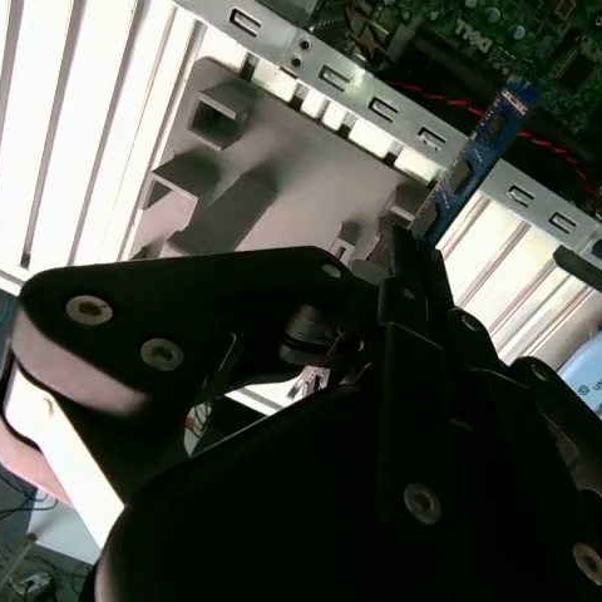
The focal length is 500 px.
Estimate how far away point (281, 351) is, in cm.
11.2
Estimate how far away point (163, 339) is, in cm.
7.8
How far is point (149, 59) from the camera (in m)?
0.35
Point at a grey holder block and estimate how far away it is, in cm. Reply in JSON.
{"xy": [222, 105], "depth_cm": 32.3}
